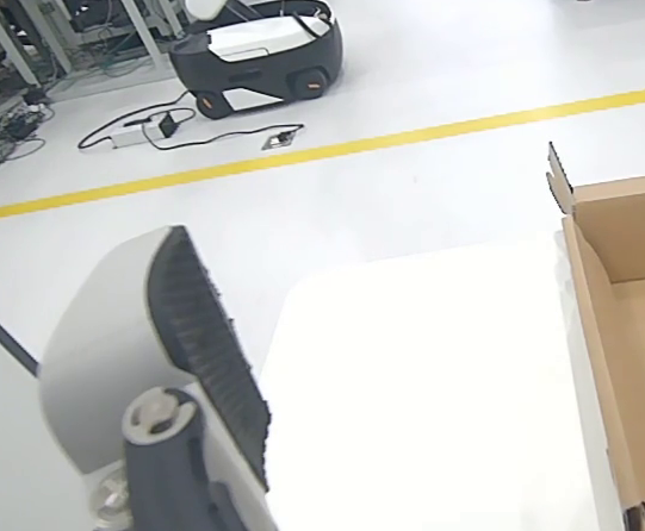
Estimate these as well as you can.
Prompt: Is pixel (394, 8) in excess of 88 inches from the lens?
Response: Yes.

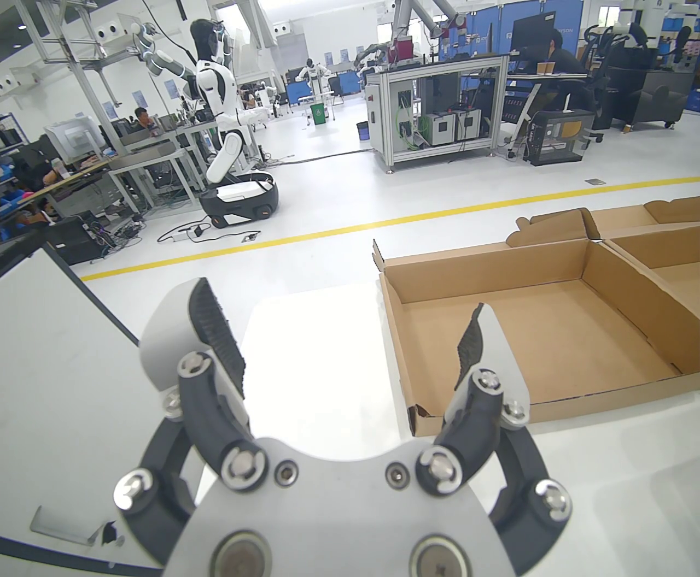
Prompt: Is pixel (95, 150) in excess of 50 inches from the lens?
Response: Yes.

